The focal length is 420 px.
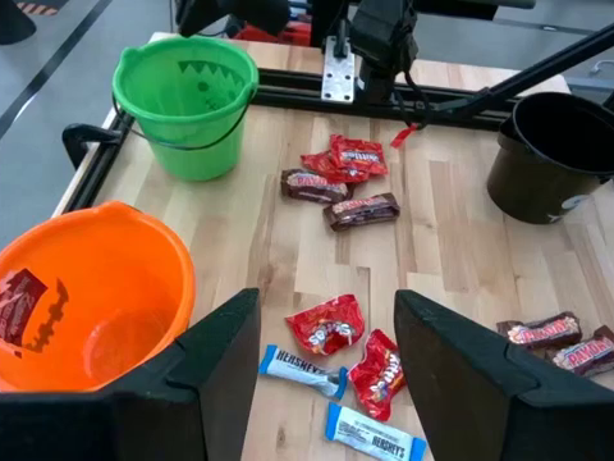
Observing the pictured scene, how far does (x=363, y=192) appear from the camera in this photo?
1.881 ft

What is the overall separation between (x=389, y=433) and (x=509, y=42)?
2623 mm

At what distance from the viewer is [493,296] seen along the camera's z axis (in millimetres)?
494

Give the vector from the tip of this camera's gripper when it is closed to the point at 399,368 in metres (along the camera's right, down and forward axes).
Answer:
(0.085, 0.115, 0.299)

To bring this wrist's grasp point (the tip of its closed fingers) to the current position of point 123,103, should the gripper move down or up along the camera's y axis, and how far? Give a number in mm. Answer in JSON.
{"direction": "up", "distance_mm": 158}

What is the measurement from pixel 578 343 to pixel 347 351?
24.8cm

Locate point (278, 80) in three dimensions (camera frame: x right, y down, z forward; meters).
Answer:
(-0.049, -0.250, 0.690)

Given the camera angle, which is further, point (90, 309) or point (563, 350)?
point (563, 350)

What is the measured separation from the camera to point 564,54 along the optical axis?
57.4 cm

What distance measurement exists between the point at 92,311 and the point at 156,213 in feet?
0.52

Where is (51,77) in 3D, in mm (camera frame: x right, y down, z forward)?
(-1248, -748, 1970)

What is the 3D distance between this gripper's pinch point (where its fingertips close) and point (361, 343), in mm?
351

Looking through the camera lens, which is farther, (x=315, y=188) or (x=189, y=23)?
(x=315, y=188)

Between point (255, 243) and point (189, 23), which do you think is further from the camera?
point (255, 243)

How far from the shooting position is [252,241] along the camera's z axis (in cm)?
51.1

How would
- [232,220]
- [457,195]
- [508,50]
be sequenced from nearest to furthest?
[232,220], [457,195], [508,50]

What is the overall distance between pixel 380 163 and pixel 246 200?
0.20 metres

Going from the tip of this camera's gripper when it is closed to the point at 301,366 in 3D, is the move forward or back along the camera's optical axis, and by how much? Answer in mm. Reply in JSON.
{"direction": "forward", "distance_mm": 300}

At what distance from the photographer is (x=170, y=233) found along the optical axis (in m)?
0.35

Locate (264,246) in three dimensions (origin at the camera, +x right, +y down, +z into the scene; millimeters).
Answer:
(-53, 20, 509)

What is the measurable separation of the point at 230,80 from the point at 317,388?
0.40 metres

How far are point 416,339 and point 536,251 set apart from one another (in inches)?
20.58

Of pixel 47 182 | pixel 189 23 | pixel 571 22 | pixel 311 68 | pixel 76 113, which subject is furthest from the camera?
pixel 571 22

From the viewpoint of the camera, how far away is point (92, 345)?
15.91 inches

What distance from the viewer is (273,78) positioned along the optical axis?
2.264ft

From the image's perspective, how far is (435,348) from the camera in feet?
0.27

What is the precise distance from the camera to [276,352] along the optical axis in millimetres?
418
